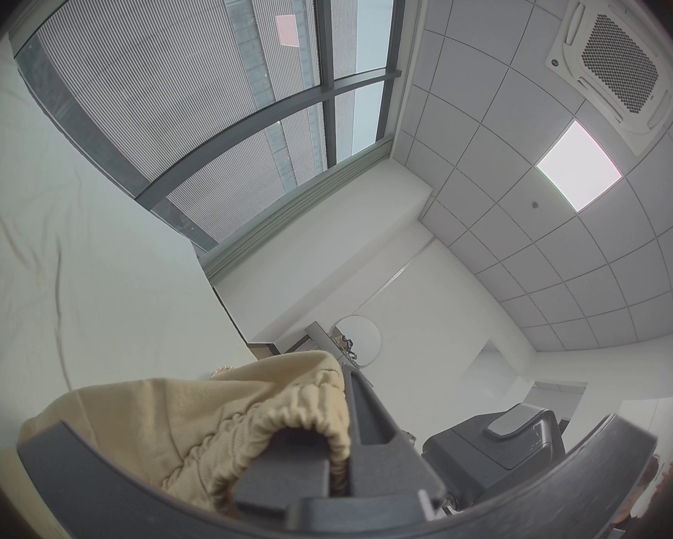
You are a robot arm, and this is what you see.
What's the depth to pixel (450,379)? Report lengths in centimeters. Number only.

244.9

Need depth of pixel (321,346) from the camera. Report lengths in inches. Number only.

83.7

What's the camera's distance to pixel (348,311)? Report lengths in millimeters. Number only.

2682

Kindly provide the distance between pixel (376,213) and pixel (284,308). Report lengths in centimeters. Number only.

149.3

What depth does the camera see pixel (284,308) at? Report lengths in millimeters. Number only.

1954

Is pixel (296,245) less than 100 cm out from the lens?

no

